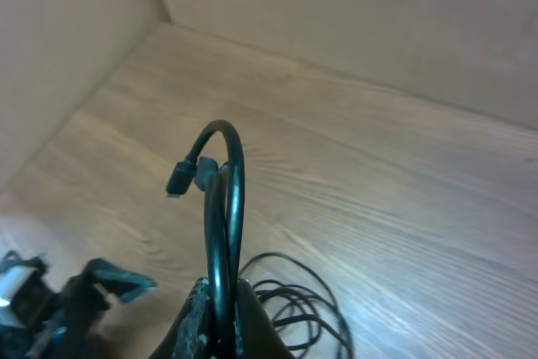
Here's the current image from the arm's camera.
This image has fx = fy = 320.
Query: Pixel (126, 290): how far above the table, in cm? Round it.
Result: It's 23 centimeters up.
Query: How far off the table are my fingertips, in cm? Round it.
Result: The tips are 47 centimeters up.
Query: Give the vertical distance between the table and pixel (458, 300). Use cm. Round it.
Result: It's 0 centimeters up.
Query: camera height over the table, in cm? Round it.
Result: The camera is at 57 centimeters.
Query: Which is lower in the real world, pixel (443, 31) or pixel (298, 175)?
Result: Pixel (298, 175) is lower.
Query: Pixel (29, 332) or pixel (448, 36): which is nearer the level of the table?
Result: Pixel (448, 36) is lower.
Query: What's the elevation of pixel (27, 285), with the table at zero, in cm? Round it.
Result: It's 32 centimeters up.
